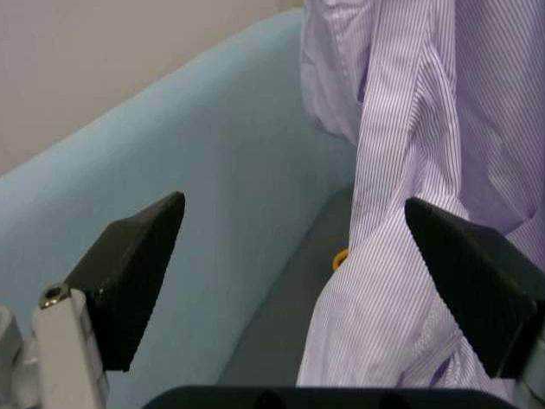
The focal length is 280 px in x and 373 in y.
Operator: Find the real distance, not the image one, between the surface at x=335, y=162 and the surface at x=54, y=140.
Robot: 61.9 cm
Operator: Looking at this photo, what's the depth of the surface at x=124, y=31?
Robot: 49.4 cm
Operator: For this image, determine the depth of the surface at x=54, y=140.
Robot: 44.0 cm
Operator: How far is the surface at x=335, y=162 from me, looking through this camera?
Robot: 77.7 cm
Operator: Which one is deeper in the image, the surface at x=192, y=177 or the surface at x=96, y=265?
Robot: the surface at x=192, y=177
